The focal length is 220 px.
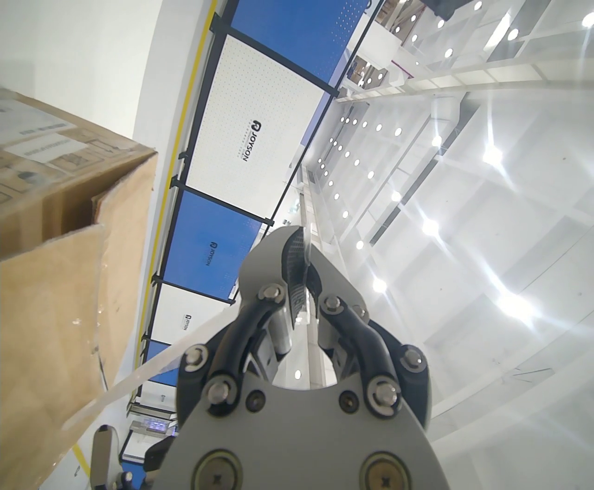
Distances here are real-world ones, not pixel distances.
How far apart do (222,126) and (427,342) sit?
5.537 metres

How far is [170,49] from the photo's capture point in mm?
1365

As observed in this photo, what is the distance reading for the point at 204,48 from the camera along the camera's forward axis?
1.756 metres

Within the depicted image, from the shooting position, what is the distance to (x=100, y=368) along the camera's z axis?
227 mm

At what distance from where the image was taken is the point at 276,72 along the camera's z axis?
1.883m

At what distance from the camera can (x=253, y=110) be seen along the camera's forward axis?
79.89 inches

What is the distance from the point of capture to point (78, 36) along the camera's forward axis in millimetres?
228

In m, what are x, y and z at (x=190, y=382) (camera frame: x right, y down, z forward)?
(-0.034, 0.042, 0.066)

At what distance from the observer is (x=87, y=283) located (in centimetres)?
15.1

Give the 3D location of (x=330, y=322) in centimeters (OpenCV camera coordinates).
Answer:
(1.0, 2.9, 8.3)

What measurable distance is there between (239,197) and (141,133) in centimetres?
107.0

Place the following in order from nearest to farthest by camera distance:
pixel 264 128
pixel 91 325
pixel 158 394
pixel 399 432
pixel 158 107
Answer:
1. pixel 399 432
2. pixel 91 325
3. pixel 158 107
4. pixel 264 128
5. pixel 158 394

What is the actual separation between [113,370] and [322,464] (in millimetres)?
367

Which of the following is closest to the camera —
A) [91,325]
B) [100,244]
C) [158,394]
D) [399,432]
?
[399,432]

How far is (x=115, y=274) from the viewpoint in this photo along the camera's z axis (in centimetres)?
21.6

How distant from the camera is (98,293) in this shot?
181 millimetres

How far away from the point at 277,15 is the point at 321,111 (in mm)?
812

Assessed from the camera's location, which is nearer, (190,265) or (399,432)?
(399,432)

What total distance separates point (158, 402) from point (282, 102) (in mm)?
5575

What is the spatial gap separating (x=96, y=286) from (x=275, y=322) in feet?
0.571

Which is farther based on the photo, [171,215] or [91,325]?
[171,215]

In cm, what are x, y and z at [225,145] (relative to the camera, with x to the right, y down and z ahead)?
(-77.2, -98.9, 217.4)

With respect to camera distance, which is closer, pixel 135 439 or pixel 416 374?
pixel 416 374
